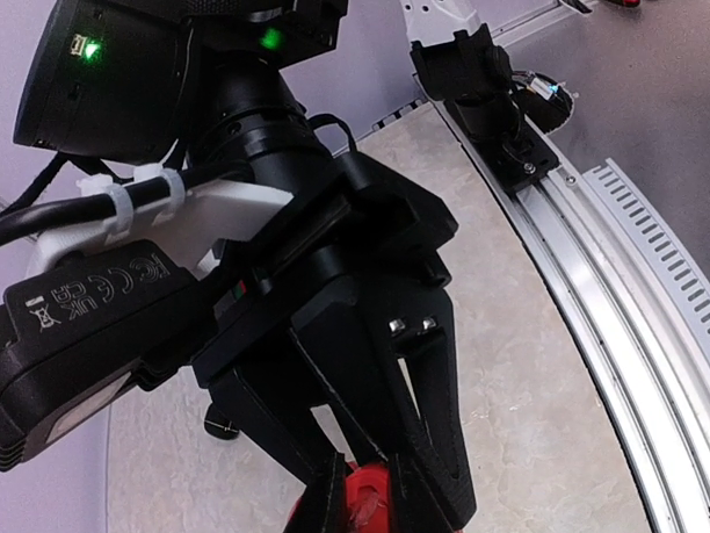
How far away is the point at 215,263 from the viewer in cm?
11.3

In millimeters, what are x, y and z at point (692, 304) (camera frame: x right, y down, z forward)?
(273, 30, 252)

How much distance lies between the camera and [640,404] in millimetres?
245

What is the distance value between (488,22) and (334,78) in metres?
0.265

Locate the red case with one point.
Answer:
(372, 502)

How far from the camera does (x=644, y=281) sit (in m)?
0.286

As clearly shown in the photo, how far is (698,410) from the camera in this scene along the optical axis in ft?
0.705

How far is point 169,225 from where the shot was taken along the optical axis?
0.083 m

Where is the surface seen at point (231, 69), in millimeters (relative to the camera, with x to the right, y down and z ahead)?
(-51, -81, 149)

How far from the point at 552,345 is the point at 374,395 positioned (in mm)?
269

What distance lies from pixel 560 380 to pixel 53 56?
0.361m

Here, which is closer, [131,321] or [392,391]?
[131,321]

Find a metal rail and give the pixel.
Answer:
[615,281]

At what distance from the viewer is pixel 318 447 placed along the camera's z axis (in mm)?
116

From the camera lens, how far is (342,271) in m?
0.098

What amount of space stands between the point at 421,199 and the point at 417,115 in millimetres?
479

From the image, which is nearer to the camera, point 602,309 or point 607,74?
point 602,309

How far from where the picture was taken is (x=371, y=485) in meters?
0.095

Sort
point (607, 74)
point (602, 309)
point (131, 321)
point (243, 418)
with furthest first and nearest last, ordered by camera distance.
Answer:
point (607, 74)
point (602, 309)
point (243, 418)
point (131, 321)
